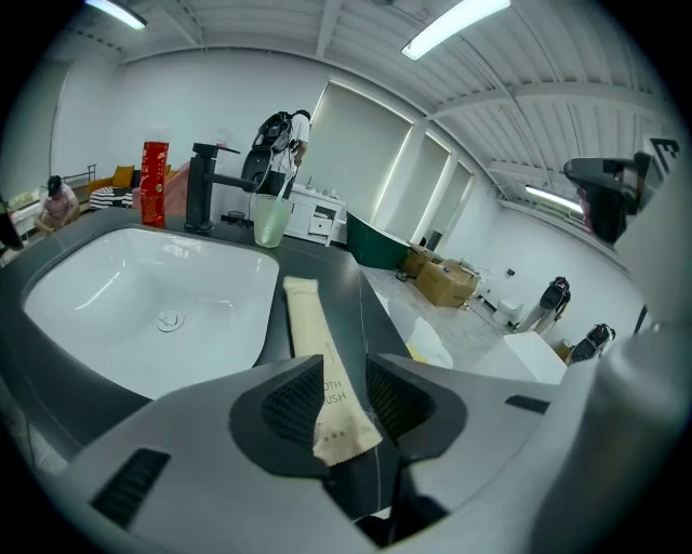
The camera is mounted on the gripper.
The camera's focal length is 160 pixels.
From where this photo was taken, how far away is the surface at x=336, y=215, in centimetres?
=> 216.2 centimetres
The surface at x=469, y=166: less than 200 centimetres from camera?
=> no
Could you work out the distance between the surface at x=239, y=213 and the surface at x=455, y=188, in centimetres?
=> 412.9 centimetres
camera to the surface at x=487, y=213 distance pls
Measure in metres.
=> 3.296 metres
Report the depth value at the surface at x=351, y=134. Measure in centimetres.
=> 212.6 centimetres
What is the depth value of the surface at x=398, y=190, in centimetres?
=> 270.9 centimetres
